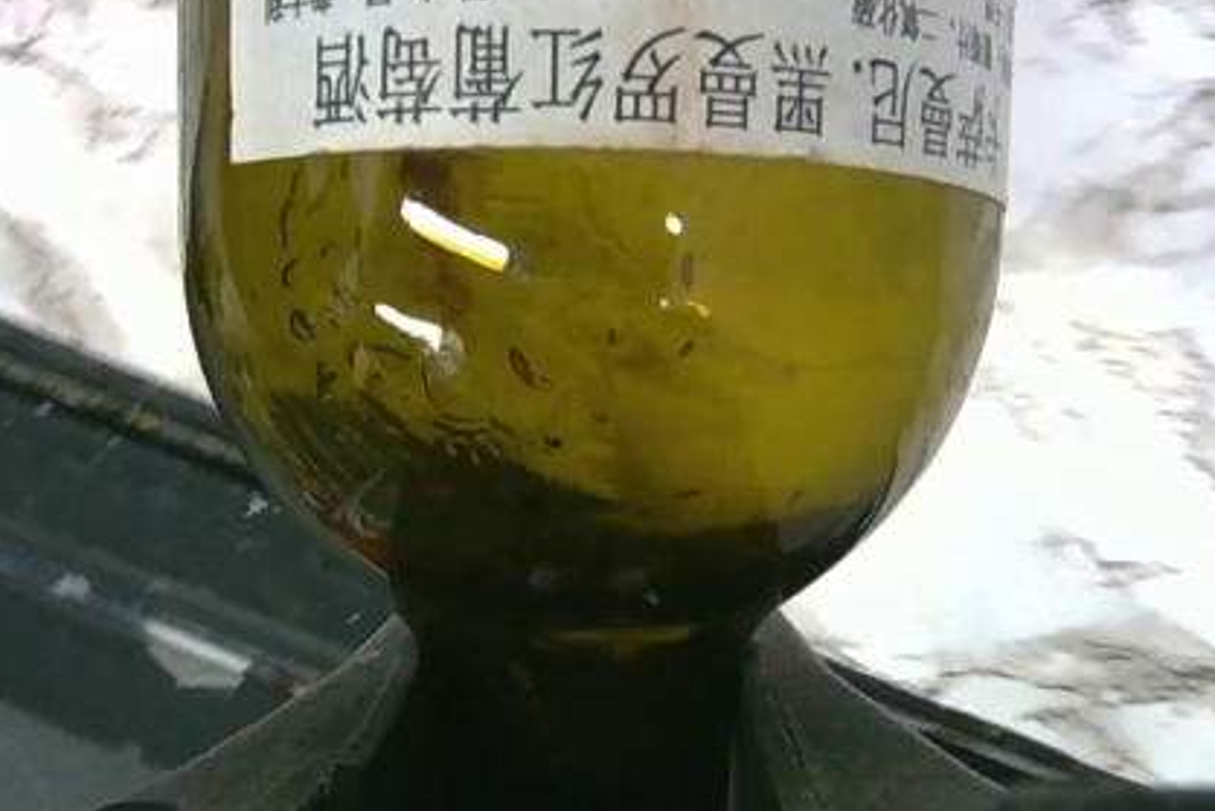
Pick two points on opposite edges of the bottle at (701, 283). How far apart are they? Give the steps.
True span ≈ 8.1 cm
Opposite edges: (187, 283), (995, 283)
Span in pixels = 995 − 187 = 808 px
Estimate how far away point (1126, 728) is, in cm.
32.0
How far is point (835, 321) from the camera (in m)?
0.099
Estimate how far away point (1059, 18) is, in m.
0.251
